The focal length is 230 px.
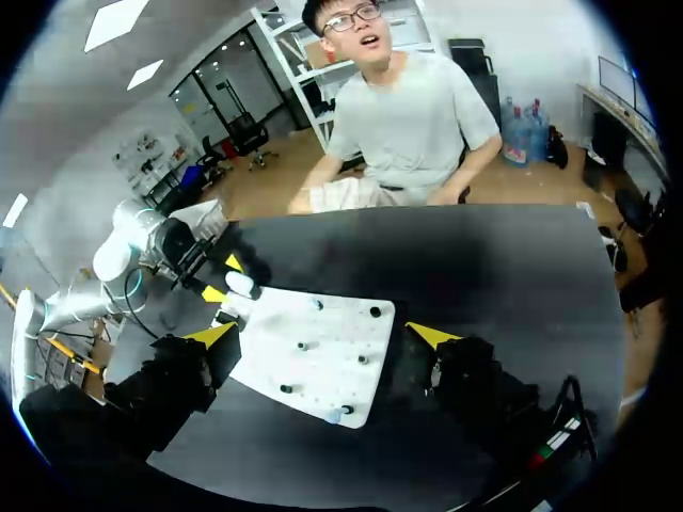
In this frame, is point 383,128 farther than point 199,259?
Yes

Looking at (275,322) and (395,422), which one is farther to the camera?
(275,322)

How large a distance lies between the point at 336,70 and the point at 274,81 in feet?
6.631

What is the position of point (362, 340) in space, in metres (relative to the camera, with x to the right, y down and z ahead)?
(0.039, 0.108, 0.249)

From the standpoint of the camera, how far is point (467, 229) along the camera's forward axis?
296 millimetres

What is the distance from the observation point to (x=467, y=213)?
0.313m

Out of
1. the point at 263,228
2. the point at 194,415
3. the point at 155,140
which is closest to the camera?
the point at 194,415

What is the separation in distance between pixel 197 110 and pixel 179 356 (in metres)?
5.312

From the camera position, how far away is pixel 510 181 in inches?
48.77

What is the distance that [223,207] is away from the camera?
262.4 centimetres

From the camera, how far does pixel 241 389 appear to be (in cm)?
25.9

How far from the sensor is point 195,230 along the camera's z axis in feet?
1.604

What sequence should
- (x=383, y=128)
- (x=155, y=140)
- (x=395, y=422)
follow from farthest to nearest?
1. (x=155, y=140)
2. (x=383, y=128)
3. (x=395, y=422)

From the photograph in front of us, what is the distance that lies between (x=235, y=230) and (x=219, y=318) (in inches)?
11.29

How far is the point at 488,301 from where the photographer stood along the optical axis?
220 mm

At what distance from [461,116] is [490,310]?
0.520 m

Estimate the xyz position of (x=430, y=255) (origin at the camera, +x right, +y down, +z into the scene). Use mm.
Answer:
(142, 9, 296)

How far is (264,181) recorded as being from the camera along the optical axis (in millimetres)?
2617

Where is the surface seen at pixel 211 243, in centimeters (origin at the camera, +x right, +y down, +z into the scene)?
(-22.1, -1.0, 38.6)

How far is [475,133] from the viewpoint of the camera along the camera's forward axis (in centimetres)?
47.8

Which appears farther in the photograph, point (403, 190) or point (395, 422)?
point (403, 190)

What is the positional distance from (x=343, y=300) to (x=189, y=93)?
5.286m

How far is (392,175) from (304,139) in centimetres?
298.2
